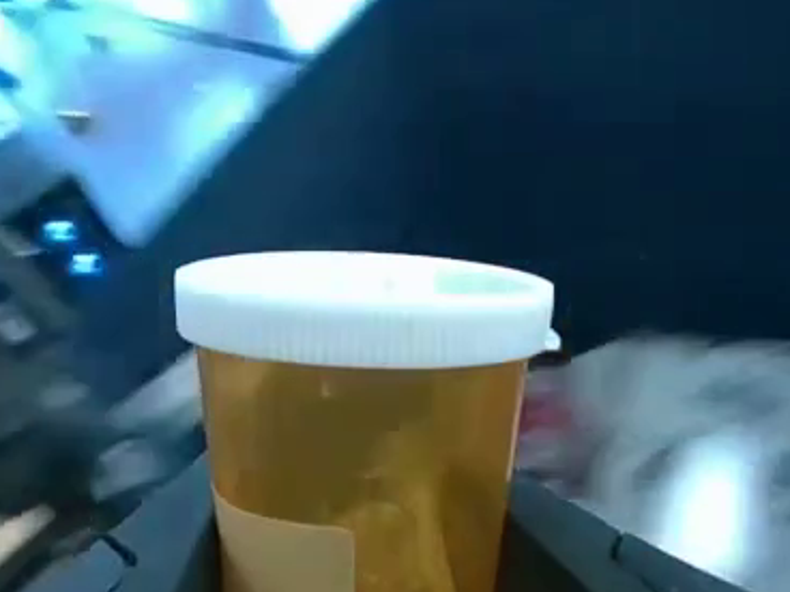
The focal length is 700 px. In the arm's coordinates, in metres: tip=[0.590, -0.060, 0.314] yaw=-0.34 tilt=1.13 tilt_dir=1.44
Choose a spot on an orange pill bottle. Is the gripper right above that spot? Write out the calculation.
Orange pill bottle: at (363, 500)
Going straight down, the gripper lands at: (362, 490)
Gap right in the image ≈ 0.010 m
Gap up in the image ≈ -0.021 m
Image right, in the arm's axes = (cos(yaw), sin(yaw)) = (cos(-0.34), sin(-0.34)) = (0.943, -0.333)
Image up, in the arm's axes = (-sin(yaw), cos(yaw)) = (0.333, 0.943)
Move = gap right × image right + gap up × image up = 0.010 × (0.943, -0.333) + (-0.021) × (0.333, 0.943) = (0.002, -0.023) m
Goal = tip + move = (0.590, -0.060) + (0.002, -0.023) = (0.592, -0.083) m
Length of the move = √(0.002² + (-0.023)²) = 0.023 m
Lined up (within 0.02 m)? 0.023 ≥ 0.02, so no
